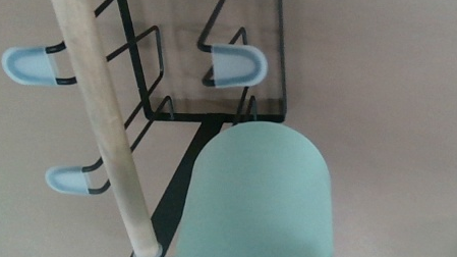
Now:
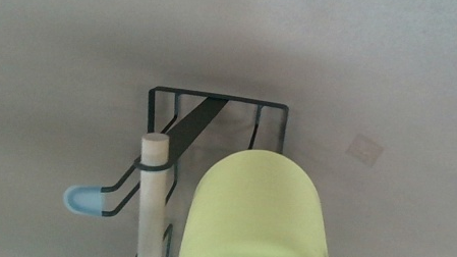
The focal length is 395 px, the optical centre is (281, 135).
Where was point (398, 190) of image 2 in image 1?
out of view
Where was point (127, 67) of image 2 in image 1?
out of view
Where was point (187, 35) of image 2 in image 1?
out of view
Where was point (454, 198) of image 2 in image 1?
out of view
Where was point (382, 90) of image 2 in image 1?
out of view
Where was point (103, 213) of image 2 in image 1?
out of view
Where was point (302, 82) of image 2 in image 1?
out of view
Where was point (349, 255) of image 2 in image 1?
[386, 34]
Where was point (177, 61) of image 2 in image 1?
out of view
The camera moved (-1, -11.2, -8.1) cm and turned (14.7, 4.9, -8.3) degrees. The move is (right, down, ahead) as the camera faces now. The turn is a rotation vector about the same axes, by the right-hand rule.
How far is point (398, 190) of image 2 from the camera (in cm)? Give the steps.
Match in image 1: out of view, so can't triangulate
Depth by eye ≈ 38.7 cm
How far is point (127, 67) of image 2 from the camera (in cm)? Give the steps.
Match in image 1: out of view, so can't triangulate
Depth by eye ≈ 37.0 cm
